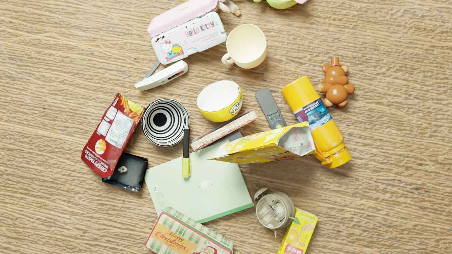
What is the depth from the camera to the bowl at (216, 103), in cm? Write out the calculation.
Edge pixels: (196, 101), (242, 101)
Actual size across the view ~ 11.7 cm
Size in the image = 242 - 196 = 46 px
Focal length ~ 320 px
Distance from the camera = focal length * actual size / size in the image = 320 * 11.7 / 46 = 81.4 cm
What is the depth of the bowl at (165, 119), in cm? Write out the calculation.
Edge pixels: (141, 122), (189, 122)
Actual size across the view ~ 12.4 cm
Size in the image = 189 - 141 = 48 px
Distance from the camera = focal length * actual size / size in the image = 320 * 12.4 / 48 = 82.7 cm
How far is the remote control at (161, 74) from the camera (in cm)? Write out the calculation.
Edge pixels: (138, 90), (187, 64)
Actual size across the view ~ 14.5 cm
Size in the image = sqrt((187 - 138)**2 + (90 - 64)**2) = 55 px
Distance from the camera = focal length * actual size / size in the image = 320 * 14.5 / 55 = 84.4 cm
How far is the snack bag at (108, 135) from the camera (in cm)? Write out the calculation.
Edge pixels: (130, 100), (92, 170)
Actual size across the view ~ 20.5 cm
Size in the image = sqrt((130 - 92)**2 + (170 - 100)**2) = 80 px
Distance from the camera = focal length * actual size / size in the image = 320 * 20.5 / 80 = 82.0 cm
